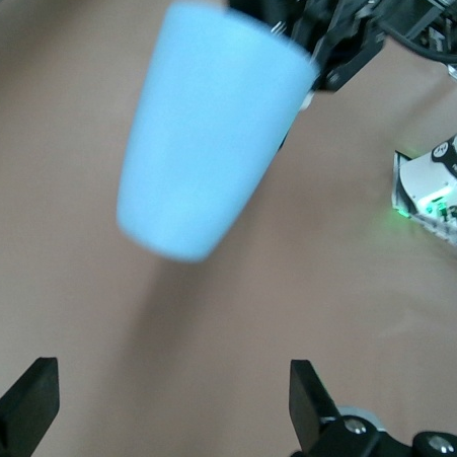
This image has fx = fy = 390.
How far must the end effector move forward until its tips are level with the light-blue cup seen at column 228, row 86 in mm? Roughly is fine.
Around 15 millimetres.
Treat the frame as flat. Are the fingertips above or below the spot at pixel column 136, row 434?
Above.
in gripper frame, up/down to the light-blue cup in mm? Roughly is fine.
118 millimetres up.
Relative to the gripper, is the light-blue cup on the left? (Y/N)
N.
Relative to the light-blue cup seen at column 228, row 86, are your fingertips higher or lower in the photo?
Lower.
